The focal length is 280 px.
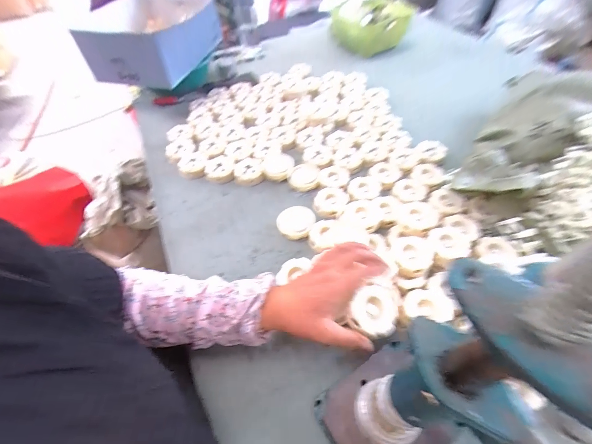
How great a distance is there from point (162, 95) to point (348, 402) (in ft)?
2.820

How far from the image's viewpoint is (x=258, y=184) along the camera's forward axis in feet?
1.889

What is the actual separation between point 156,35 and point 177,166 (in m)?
0.388

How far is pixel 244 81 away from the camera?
2.710ft

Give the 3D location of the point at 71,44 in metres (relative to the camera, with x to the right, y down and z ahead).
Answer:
(-1.559, -1.234, 1.947)

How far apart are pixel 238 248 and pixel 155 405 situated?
27.5 centimetres

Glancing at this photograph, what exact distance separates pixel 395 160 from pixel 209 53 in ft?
1.662

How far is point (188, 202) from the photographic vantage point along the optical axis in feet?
1.828

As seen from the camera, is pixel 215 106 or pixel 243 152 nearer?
pixel 243 152

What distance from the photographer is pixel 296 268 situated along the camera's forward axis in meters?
0.430

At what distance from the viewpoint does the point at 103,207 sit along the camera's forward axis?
63.3 centimetres

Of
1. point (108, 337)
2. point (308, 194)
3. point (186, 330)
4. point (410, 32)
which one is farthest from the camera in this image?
point (410, 32)

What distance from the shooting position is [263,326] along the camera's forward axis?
336 mm

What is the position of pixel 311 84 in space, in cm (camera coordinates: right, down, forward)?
(4.6, -40.2, 81.6)

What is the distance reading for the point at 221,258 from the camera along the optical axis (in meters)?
0.482

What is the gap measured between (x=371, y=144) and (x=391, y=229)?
0.770ft

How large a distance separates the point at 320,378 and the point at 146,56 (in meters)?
0.762

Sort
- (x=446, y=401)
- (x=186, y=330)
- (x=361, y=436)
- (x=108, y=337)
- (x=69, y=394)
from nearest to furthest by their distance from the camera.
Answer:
(x=446, y=401), (x=69, y=394), (x=108, y=337), (x=361, y=436), (x=186, y=330)

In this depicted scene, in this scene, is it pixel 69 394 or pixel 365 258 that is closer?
pixel 69 394

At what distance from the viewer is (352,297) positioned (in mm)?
344

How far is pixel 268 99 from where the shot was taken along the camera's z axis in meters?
0.722

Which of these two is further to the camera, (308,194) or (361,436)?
(308,194)

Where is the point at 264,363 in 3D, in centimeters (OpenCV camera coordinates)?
(-4.3, 19.2, 37.9)
